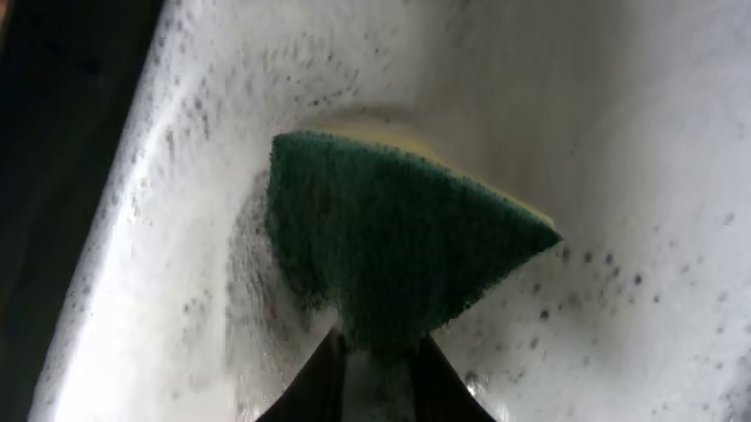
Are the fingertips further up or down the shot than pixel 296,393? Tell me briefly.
In the shot, the fingertips appear further up.
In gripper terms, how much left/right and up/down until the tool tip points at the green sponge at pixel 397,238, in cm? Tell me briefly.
Correction is 0.5 cm right and 3.1 cm up.
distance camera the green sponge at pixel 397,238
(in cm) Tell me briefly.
The green sponge at pixel 397,238 sits about 8.1 cm away.
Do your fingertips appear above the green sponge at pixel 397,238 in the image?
No.
